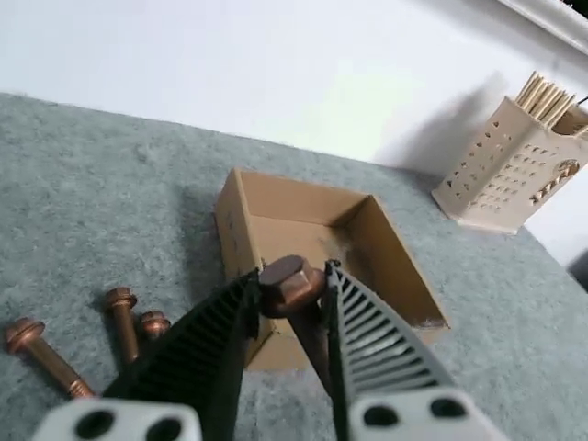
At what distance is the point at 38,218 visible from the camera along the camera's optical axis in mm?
299

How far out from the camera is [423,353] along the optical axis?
3.46 inches

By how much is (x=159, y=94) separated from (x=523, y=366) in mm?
467

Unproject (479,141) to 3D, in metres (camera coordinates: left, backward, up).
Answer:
(-0.255, -0.574, 0.111)

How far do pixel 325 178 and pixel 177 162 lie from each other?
7.57 inches

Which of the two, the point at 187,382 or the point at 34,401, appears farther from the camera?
the point at 34,401

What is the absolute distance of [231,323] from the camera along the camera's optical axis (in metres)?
0.106

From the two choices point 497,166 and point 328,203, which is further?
point 497,166

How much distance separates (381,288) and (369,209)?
0.271ft

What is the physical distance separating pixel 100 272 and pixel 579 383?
47.6 cm

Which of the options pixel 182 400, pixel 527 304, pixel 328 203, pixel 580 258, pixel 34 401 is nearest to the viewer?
pixel 182 400

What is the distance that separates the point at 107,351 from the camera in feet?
0.801

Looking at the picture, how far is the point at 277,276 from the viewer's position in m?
0.121

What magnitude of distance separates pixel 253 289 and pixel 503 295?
468mm

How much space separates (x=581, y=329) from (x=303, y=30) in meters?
0.495

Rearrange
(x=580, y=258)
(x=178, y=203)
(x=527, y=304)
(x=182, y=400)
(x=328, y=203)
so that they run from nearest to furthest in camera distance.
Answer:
(x=182, y=400)
(x=178, y=203)
(x=328, y=203)
(x=527, y=304)
(x=580, y=258)

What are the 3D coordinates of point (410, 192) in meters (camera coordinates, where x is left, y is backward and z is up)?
(-0.170, -0.610, 0.042)

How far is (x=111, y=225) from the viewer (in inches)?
12.64

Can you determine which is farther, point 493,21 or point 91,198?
point 493,21

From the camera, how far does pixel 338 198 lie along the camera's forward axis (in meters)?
0.416

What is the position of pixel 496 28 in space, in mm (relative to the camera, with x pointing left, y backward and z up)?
(-258, -531, 246)

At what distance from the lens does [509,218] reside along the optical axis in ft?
2.050

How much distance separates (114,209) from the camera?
0.336 meters
